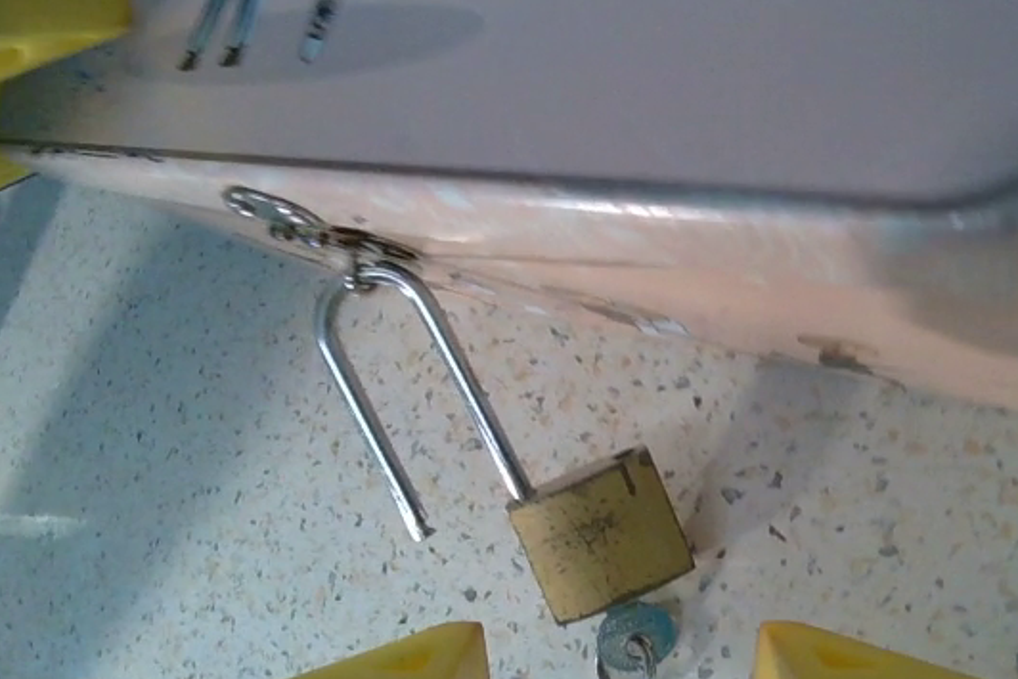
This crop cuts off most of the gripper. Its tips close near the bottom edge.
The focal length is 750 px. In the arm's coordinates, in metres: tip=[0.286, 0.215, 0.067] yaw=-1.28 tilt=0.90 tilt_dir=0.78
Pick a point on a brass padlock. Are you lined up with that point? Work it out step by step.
Brass padlock: at (601, 534)
Spot straight below the gripper: (777, 645)
Error right in the image: about -0.025 m
Error up in the image: about 0.020 m
Image right, in the arm's axes = (cos(yaw), sin(yaw)) = (cos(-1.28), sin(-1.28)) = (0.287, -0.958)
Image up, in the arm's axes = (-sin(yaw), cos(yaw)) = (0.958, 0.287)
Move = error right * image right + error up * image up = -0.025 * (0.287, -0.958) + 0.020 * (0.958, 0.287) = (0.012, 0.030) m
New position = tip + move = (0.286, 0.215) + (0.012, 0.030) = (0.298, 0.245) m
Length of the move = sqrt(0.012^2 + 0.030^2) = 0.032 m
Lined up (within 0.02 m)? 0.032 >= 0.02, so no
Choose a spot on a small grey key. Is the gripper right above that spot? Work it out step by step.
Small grey key: at (632, 626)
Spot straight below the gripper: (777, 645)
Error right in the image: about -0.029 m
Error up in the image: about 0.004 m
Image right, in the arm's axes = (cos(yaw), sin(yaw)) = (cos(-1.28), sin(-1.28)) = (0.287, -0.958)
Image up, in the arm's axes = (-sin(yaw), cos(yaw)) = (0.958, 0.287)
Move = error right * image right + error up * image up = -0.029 * (0.287, -0.958) + 0.004 * (0.958, 0.287) = (-0.004, 0.029) m
New position = tip + move = (0.286, 0.215) + (-0.004, 0.029) = (0.282, 0.244) m
Length of the move = sqrt((-0.004)^2 + 0.029^2) = 0.029 m
Lined up (within 0.02 m)? 0.029 >= 0.02, so no
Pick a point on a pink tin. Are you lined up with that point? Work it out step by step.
Pink tin: at (722, 50)
Spot straight below the gripper: (777, 645)
Error right in the image: about 0.029 m, after correcting for the viewing angle (in raw pixels, the point is left of the landing spot)
Error up in the image: about 0.057 m
Image right, in the arm's axes = (cos(yaw), sin(yaw)) = (cos(-1.28), sin(-1.28)) = (0.287, -0.958)
Image up, in the arm's axes = (-sin(yaw), cos(yaw)) = (0.958, 0.287)
Move = error right * image right + error up * image up = 0.029 * (0.287, -0.958) + 0.057 * (0.958, 0.287) = (0.063, -0.011) m
New position = tip + move = (0.286, 0.215) + (0.063, -0.011) = (0.349, 0.204) m
Length of the move = sqrt(0.063^2 + (-0.011)^2) = 0.064 m
Lined up (within 0.02 m)? 0.064 >= 0.02, so no
